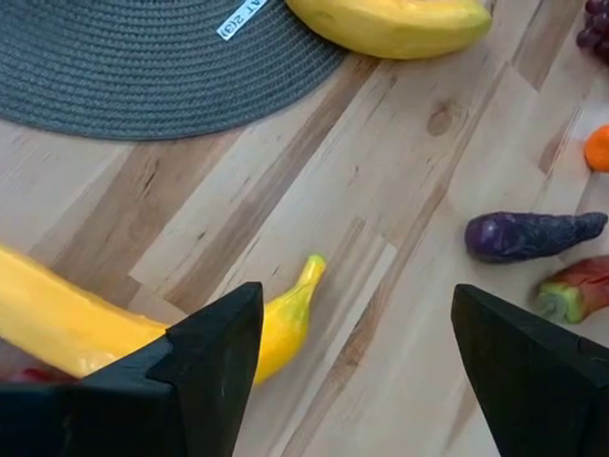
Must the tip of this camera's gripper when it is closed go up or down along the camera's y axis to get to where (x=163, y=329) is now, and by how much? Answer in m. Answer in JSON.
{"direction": "down", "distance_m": 0.030}

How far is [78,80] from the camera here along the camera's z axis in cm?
23.5

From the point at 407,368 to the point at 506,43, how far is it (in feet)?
0.96

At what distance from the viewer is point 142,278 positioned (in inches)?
9.19

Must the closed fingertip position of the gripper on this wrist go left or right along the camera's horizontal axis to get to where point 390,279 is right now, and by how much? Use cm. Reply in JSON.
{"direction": "right", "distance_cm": 4.3}

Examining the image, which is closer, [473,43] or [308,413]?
[308,413]

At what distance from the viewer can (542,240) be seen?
295 millimetres

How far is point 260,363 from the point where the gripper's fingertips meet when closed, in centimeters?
12.7

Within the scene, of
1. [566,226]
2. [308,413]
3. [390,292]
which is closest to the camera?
[308,413]

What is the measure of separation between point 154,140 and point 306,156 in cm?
9.4

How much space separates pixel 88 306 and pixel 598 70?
479 mm

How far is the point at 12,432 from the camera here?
3.6cm

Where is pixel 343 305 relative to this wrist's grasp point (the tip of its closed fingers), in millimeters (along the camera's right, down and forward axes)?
(9, 30, 161)

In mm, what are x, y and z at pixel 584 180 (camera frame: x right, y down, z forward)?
(257, -44, 360)

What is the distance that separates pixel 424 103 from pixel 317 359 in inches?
8.11

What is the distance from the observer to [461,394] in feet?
0.95

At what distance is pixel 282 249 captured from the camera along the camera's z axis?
0.26m

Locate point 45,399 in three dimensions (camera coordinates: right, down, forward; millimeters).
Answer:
(-22, 14, 36)

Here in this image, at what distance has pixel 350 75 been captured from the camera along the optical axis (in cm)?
29.5

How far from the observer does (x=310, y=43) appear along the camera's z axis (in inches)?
11.25

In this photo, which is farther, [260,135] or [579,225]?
[579,225]

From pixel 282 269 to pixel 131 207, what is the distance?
3.71 inches

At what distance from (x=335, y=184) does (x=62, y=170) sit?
160mm

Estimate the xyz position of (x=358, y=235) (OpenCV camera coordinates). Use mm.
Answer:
(37, 5, 280)

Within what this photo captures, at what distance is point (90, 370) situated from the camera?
19.7 centimetres

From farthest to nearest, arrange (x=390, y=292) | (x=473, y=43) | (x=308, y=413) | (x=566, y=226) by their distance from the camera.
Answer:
(x=473, y=43)
(x=566, y=226)
(x=390, y=292)
(x=308, y=413)
